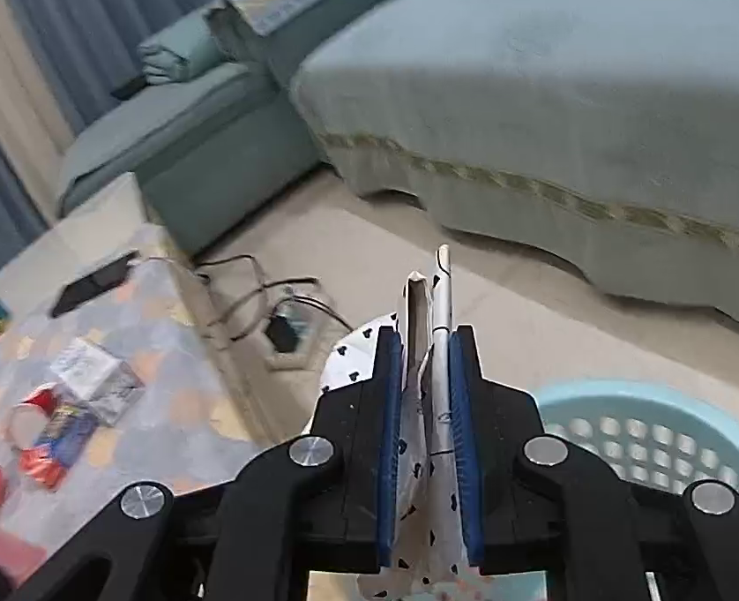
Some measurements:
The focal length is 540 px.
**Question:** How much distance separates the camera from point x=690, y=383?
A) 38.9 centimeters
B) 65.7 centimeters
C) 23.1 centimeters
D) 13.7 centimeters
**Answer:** B

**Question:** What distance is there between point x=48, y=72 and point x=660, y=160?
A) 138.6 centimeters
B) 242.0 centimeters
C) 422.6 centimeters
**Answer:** B

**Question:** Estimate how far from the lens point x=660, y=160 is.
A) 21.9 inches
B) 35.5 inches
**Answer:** A

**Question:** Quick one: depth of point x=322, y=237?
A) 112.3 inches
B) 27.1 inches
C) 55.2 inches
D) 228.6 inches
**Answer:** C

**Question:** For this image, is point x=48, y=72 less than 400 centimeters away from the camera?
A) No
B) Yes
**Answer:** B

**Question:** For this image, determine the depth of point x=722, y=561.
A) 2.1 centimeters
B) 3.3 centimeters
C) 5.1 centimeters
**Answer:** C

